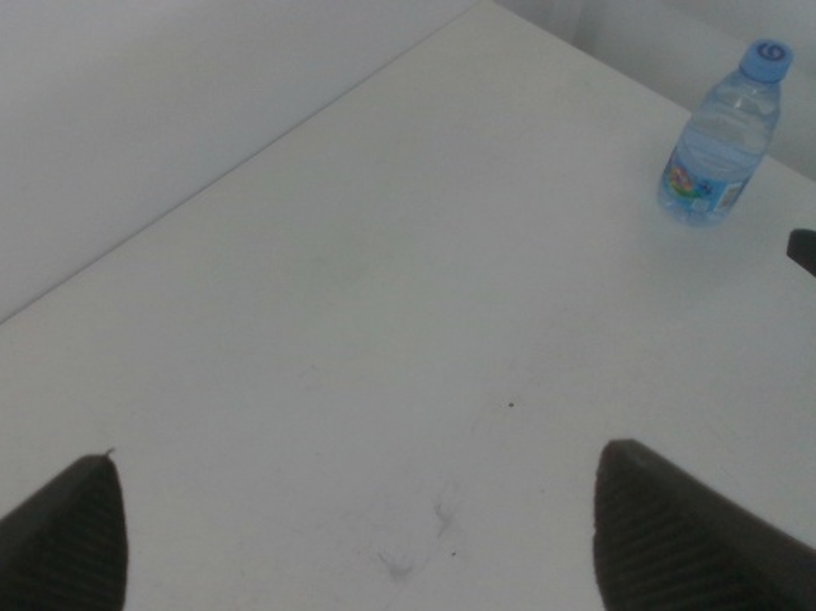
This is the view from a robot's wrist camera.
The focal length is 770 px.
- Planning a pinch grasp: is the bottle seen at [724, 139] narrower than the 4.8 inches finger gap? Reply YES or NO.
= YES
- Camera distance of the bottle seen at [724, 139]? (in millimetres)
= 568
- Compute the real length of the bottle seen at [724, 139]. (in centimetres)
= 14.9
